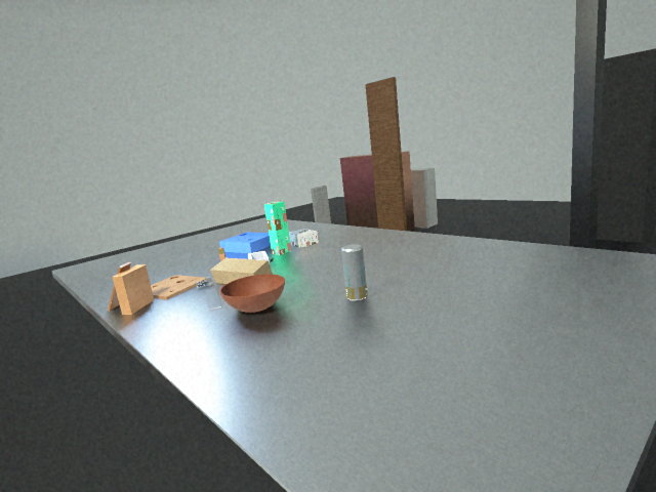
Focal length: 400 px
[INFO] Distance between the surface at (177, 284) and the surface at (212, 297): 21.1 centimetres
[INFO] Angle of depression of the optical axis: 14°
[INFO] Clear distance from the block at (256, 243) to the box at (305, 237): 7.1 centimetres
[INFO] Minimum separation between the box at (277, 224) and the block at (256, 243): 10.2 centimetres
